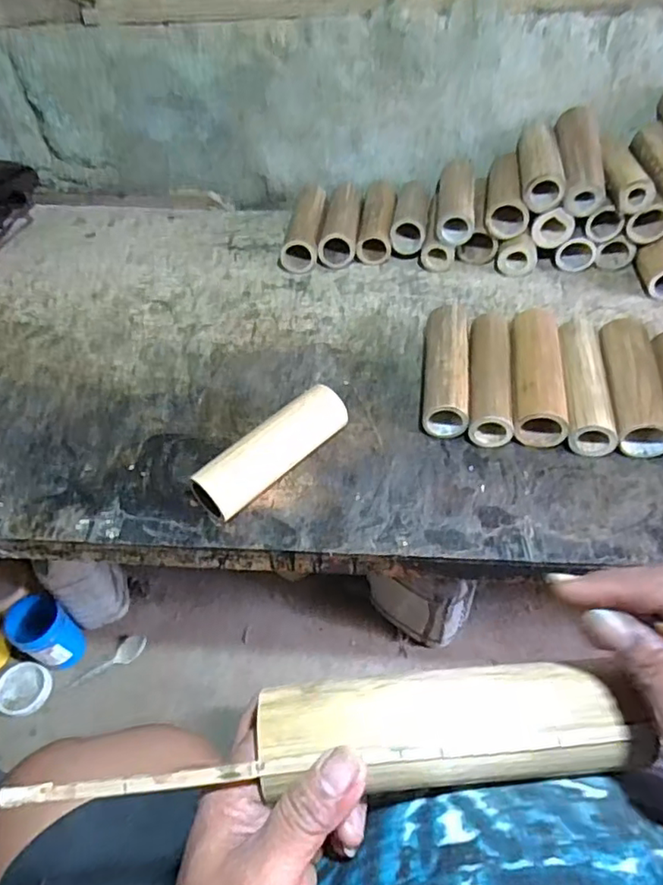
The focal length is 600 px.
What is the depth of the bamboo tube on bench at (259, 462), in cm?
63.0
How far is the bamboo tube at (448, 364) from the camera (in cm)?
70.3
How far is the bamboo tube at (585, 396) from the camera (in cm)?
68.2
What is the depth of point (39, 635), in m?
0.99
